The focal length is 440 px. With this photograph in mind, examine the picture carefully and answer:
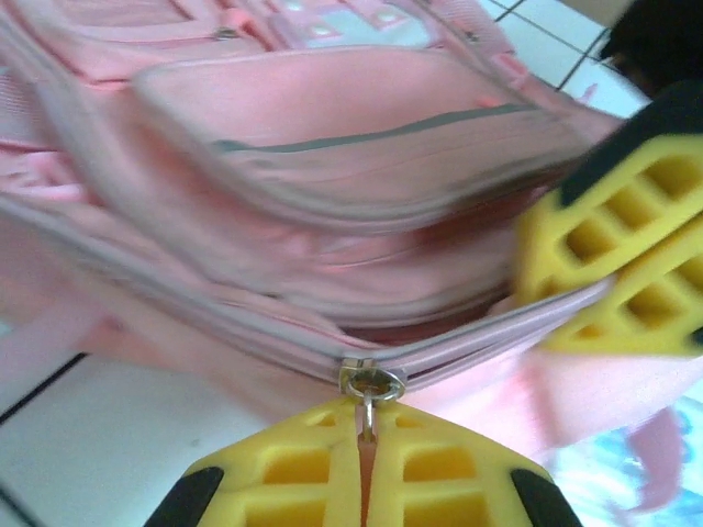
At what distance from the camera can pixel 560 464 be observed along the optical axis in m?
0.23

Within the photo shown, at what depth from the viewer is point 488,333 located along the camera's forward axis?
0.10m

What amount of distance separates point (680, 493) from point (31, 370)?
1.079 ft

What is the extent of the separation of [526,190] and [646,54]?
85 millimetres

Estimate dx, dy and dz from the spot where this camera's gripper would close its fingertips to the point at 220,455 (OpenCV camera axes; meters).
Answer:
(-0.022, -0.004, -0.025)

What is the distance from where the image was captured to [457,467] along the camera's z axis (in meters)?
0.07

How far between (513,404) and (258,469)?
8.9cm

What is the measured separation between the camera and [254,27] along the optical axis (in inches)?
10.92

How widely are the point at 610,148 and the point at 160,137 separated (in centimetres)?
17.2

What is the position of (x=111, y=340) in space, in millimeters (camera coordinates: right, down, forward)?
(-114, 36, 206)

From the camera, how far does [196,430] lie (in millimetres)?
197

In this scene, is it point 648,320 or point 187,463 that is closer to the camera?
point 648,320

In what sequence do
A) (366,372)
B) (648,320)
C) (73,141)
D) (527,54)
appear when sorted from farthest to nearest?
(527,54)
(73,141)
(648,320)
(366,372)

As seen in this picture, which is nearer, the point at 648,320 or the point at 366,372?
the point at 366,372

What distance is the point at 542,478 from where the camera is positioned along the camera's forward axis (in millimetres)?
62

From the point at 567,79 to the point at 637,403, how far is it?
0.41 m

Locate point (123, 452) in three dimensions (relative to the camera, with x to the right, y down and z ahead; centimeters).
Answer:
(-9.8, 8.1, 18.6)

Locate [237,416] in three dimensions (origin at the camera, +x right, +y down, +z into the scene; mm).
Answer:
(-53, 71, 205)

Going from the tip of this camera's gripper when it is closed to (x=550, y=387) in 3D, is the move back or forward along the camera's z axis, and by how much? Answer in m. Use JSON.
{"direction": "forward", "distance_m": 0.035}

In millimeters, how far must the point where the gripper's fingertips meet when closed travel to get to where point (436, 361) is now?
22

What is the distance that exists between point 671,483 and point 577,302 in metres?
0.20

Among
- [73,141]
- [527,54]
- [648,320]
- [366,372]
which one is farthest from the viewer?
[527,54]

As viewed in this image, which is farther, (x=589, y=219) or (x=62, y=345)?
(x=62, y=345)

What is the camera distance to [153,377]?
0.21m

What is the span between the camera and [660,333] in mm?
107

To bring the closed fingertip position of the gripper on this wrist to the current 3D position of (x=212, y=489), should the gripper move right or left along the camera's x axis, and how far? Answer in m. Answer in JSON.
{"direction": "left", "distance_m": 0.020}

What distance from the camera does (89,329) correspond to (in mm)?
206
